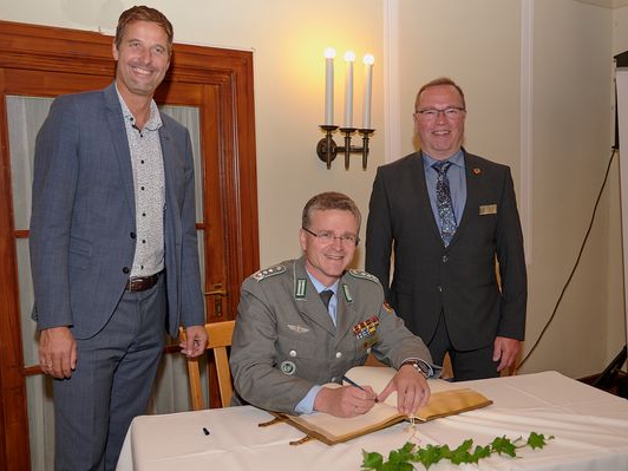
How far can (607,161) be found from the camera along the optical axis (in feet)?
13.8

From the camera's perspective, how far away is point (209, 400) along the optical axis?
2.94m

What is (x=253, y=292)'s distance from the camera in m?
1.78

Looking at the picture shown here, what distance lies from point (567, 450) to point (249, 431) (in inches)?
27.4

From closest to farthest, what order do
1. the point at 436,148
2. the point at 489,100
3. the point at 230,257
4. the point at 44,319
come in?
the point at 44,319 → the point at 436,148 → the point at 230,257 → the point at 489,100

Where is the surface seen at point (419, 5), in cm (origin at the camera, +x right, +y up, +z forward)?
(56, 122, 330)

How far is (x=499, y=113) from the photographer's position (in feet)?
12.0

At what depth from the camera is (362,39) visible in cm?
312

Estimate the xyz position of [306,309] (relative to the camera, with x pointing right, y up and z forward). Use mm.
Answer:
(-22, -212, 1772)

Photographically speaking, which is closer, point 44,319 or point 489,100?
point 44,319

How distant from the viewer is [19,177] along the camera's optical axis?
96.0 inches

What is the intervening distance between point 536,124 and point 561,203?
55cm

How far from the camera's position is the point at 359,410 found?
56.3 inches

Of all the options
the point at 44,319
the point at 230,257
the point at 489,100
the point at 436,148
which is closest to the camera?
the point at 44,319

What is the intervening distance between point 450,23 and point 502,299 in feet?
5.65

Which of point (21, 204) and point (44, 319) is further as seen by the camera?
point (21, 204)

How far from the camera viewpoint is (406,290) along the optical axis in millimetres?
2401

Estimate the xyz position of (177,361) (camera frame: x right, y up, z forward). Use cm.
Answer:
(-63, -58, 286)

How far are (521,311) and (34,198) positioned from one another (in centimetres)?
174

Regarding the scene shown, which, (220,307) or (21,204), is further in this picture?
(220,307)

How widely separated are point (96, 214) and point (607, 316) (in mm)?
3732

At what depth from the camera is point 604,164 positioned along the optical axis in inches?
165

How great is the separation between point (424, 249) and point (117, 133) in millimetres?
1176
